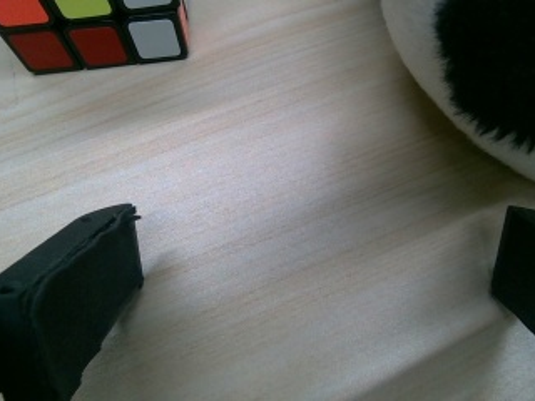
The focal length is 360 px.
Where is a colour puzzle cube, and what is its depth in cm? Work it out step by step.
Location: (66, 35)
Opposite edges: (2, 36), (188, 36)
Size in the image = 188 - 2 = 186 px
Real size ≈ 5.7 cm
Depth = focal length · real size / size in the image = 360 · 5.7 / 186 = 11.0 cm
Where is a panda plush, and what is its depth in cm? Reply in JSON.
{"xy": [524, 64], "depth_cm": 5.3}
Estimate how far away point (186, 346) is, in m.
0.09
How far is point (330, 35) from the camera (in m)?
0.14
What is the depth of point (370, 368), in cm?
8.7
